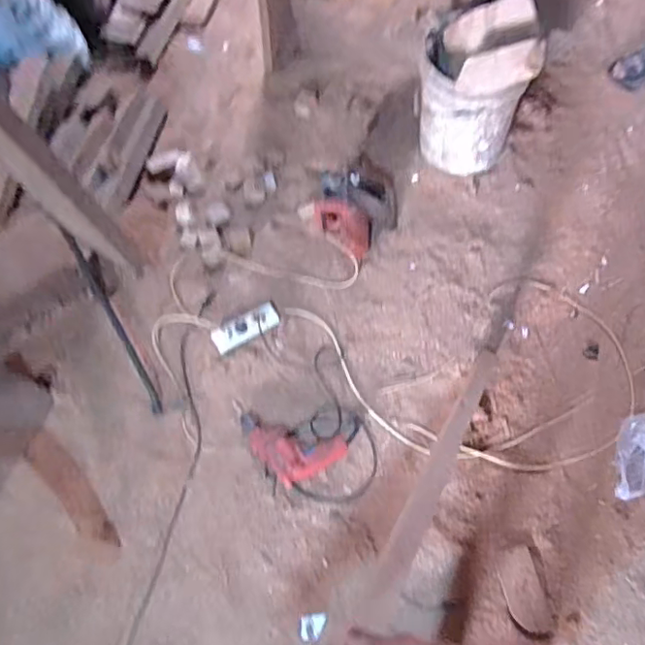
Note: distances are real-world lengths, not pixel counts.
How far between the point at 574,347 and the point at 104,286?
4.188 ft

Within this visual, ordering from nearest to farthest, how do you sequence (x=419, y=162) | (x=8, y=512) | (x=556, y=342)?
(x=8, y=512) → (x=556, y=342) → (x=419, y=162)

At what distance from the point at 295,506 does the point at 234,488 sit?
0.572 ft

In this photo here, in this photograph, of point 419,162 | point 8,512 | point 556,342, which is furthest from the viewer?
point 419,162

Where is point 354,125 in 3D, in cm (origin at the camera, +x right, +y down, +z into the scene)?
(11.7, -62.7, 193.1)

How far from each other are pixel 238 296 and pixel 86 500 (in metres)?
0.678

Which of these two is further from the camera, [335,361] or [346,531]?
[335,361]

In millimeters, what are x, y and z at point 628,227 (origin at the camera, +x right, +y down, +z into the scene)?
(964, -294, 1712)

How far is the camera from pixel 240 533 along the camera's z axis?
1.376 meters

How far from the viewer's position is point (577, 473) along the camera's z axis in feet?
4.424

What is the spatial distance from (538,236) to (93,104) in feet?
4.785

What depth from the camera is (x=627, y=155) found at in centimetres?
183.5

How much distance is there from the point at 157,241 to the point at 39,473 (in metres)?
0.711

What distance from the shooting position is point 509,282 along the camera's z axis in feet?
5.358

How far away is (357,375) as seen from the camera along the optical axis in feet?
5.138

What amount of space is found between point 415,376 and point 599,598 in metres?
0.735

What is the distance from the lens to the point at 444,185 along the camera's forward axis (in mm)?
1824

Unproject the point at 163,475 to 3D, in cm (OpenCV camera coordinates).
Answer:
(-41.3, 40.9, 148.0)

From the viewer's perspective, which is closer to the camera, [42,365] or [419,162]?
[42,365]

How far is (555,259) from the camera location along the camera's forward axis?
1.646 meters

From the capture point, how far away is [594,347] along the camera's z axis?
1.526 metres

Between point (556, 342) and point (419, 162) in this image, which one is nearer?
point (556, 342)

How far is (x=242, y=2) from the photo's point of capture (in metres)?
2.401
